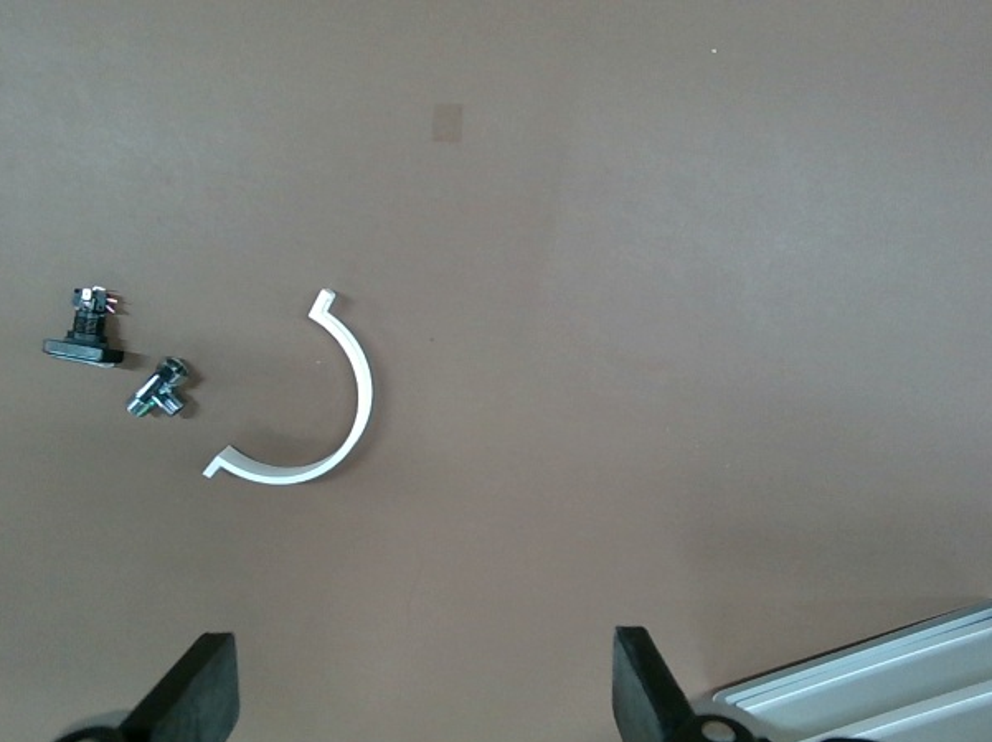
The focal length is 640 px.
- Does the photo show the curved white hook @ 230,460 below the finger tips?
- no
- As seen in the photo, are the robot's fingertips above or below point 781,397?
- below
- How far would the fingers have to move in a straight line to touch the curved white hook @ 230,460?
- 0.431 metres
